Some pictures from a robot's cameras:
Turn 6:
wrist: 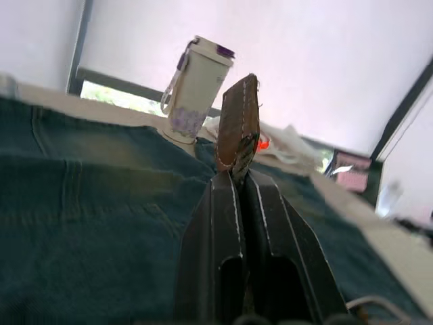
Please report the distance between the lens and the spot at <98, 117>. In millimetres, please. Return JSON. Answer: {"estimate_mm": 456}
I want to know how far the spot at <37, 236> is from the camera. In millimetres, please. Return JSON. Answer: {"estimate_mm": 196}
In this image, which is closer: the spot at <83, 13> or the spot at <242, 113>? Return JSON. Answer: {"estimate": "spot at <242, 113>"}
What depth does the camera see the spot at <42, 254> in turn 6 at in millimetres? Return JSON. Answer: {"estimate_mm": 184}
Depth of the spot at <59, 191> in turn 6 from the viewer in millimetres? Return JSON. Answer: {"estimate_mm": 239}
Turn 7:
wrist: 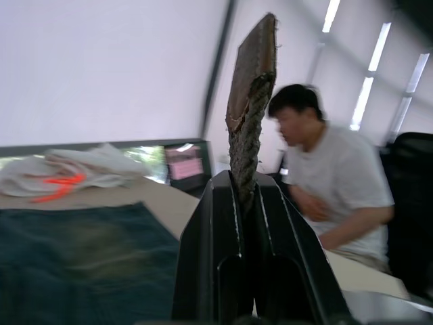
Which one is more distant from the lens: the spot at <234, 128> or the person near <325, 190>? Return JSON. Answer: {"estimate": "person near <325, 190>"}
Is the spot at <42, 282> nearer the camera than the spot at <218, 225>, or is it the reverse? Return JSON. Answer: {"estimate": "spot at <218, 225>"}
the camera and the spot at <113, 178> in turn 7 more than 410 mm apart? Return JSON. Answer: {"estimate": true}
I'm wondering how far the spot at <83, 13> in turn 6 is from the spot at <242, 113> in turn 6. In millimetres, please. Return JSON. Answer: {"estimate_mm": 681}
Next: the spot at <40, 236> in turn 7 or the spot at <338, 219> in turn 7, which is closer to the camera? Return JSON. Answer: {"estimate": "spot at <40, 236> in turn 7"}
